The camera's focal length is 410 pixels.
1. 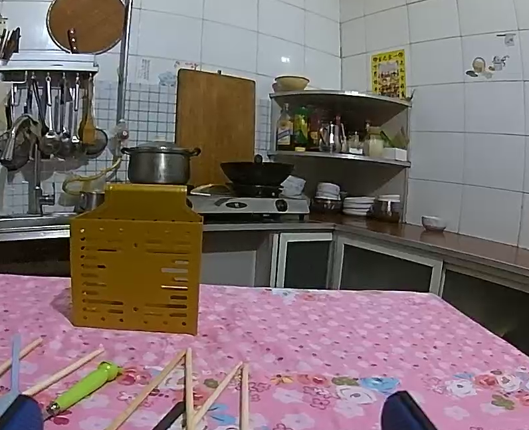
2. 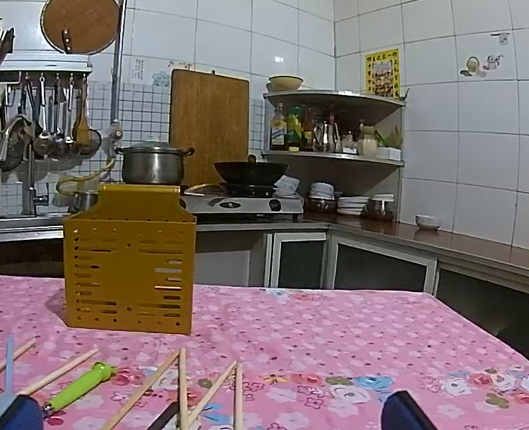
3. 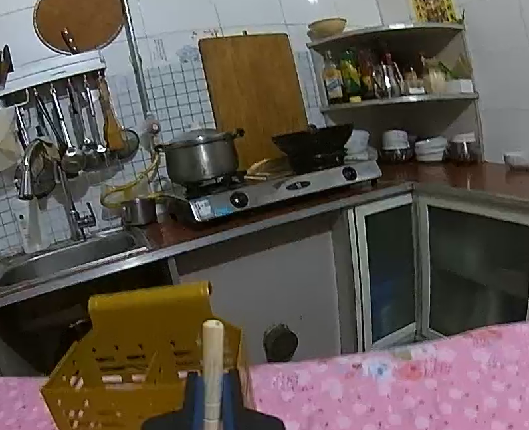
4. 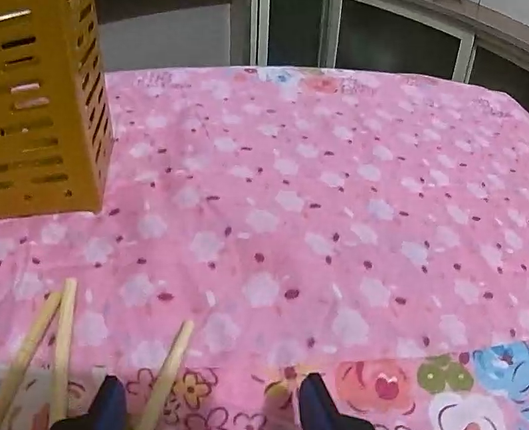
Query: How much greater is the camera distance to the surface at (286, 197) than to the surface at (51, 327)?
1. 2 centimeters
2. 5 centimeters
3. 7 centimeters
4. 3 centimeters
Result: 3.
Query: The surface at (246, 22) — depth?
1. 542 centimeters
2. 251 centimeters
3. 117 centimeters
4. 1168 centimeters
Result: 3.
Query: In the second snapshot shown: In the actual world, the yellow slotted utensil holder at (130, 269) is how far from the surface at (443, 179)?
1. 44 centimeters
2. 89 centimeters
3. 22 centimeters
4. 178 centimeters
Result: 4.
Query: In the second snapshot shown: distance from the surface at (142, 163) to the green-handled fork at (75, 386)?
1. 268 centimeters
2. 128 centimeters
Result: 2.
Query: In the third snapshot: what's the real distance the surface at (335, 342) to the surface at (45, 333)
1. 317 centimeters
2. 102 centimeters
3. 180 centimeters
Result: 2.
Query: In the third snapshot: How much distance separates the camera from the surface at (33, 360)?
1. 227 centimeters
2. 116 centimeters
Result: 2.
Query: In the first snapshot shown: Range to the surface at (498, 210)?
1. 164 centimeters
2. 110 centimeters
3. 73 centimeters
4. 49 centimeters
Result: 1.
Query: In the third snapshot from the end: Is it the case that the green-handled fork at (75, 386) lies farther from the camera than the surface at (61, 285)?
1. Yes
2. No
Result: 2.
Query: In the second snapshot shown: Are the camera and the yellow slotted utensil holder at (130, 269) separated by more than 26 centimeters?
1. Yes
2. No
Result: 1.
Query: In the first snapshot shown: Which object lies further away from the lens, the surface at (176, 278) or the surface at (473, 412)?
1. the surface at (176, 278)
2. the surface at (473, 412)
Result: 1.
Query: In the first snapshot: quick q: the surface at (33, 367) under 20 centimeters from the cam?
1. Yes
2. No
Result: 2.
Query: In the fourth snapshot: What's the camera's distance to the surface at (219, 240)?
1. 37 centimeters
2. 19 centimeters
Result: 2.
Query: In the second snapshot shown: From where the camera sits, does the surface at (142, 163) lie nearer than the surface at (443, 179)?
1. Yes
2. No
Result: 1.
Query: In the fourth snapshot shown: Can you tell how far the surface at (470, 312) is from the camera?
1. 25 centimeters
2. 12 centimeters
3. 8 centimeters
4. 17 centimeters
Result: 4.
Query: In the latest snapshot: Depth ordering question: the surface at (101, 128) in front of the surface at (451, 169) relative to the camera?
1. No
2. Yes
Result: 2.
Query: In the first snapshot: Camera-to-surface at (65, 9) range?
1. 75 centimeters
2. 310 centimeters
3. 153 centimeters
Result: 3.
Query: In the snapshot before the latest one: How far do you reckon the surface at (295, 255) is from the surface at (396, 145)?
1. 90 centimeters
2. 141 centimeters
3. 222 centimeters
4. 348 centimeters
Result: 1.
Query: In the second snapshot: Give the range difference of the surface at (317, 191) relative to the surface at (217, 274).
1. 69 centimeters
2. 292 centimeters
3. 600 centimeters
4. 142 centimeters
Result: 1.
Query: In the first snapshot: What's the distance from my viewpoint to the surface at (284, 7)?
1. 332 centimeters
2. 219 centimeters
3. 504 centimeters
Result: 2.
